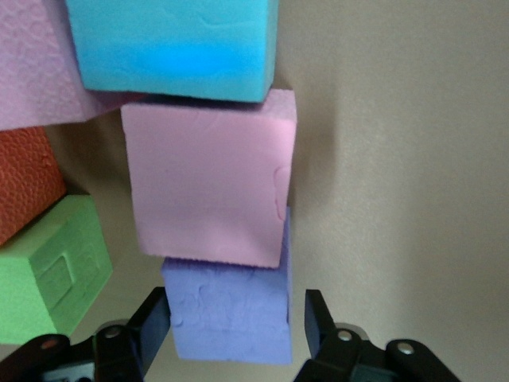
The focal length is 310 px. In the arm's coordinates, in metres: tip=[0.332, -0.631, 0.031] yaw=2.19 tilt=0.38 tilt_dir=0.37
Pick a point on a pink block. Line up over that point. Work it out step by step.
Pink block: pixel (211, 186)
Going straight down, the gripper lands at: (237, 311)
Gap right in the picture ≈ -0.002 m
Gap up in the picture ≈ 0.081 m
Picture right, in the arm's axes = (cos(yaw), sin(yaw)) = (cos(2.19), sin(2.19)) = (-0.580, 0.814)
Picture up, in the arm's axes = (-sin(yaw), cos(yaw)) = (-0.814, -0.580)
Move = gap right × picture right + gap up × picture up = -0.002 × (-0.580, 0.814) + 0.081 × (-0.814, -0.580) = (-0.065, -0.049) m
Target = tip + move = (0.332, -0.631) + (-0.065, -0.049) = (0.267, -0.680) m
Length of the move = √((-0.065)² + (-0.049)²) = 0.081 m
Lined up before moving (within 0.02 m)? 0.081 ≥ 0.02, so no
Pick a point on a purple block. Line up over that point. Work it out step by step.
Purple block: pixel (227, 335)
Going straight down, the gripper lands at: (237, 311)
Gap right in the picture ≈ -0.002 m
Gap up in the picture ≈ 0.002 m
Picture right, in the arm's axes = (cos(yaw), sin(yaw)) = (cos(2.19), sin(2.19)) = (-0.580, 0.814)
Picture up, in the arm's axes = (-sin(yaw), cos(yaw)) = (-0.814, -0.580)
Move = gap right × picture right + gap up × picture up = -0.002 × (-0.580, 0.814) + 0.002 × (-0.814, -0.580) = (0.000, -0.003) m
Target = tip + move = (0.332, -0.631) + (0.000, -0.003) = (0.332, -0.634) m
Length of the move = √(0.000² + (-0.003)²) = 0.003 m
Lined up before moving (within 0.02 m)? 0.003 < 0.02, so yes
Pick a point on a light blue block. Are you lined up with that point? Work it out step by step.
Light blue block: pixel (171, 43)
Going straight down, the gripper lands at: (237, 311)
Gap right in the picture ≈ -0.011 m
Gap up in the picture ≈ 0.128 m
Picture right, in the arm's axes = (cos(yaw), sin(yaw)) = (cos(2.19), sin(2.19)) = (-0.580, 0.814)
Picture up, in the arm's axes = (-sin(yaw), cos(yaw)) = (-0.814, -0.580)
Move = gap right × picture right + gap up × picture up = -0.011 × (-0.580, 0.814) + 0.128 × (-0.814, -0.580) = (-0.098, -0.083) m
Target = tip + move = (0.332, -0.631) + (-0.098, -0.083) = (0.234, -0.714) m
Length of the move = √((-0.098)² + (-0.083)²) = 0.128 m
Lined up (within 0.02 m)? 0.128 ≥ 0.02, so no
